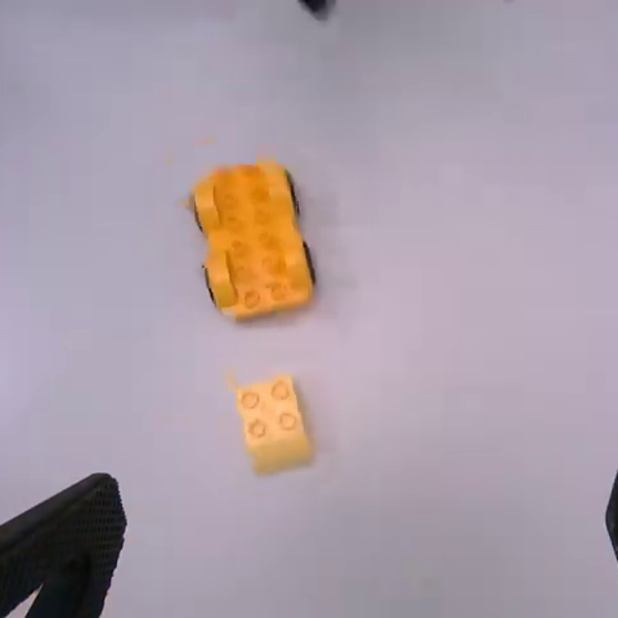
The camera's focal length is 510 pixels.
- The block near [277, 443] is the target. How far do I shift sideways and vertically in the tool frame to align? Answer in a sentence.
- It's 45 mm to the left and 105 mm down.
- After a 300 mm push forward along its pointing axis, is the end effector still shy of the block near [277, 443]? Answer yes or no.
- no
